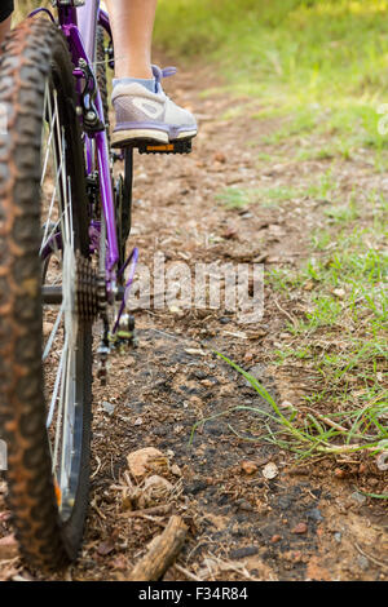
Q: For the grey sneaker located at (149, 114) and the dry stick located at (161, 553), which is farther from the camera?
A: The grey sneaker.
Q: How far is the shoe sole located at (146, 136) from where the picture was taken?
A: 154.5 centimeters.
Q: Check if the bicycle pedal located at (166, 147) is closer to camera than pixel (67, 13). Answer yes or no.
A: No.
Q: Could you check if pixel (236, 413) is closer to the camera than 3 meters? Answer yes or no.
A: Yes.
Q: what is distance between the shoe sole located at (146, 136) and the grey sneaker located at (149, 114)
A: 3.7 centimeters.
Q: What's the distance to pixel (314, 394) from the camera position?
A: 158.9 centimeters.
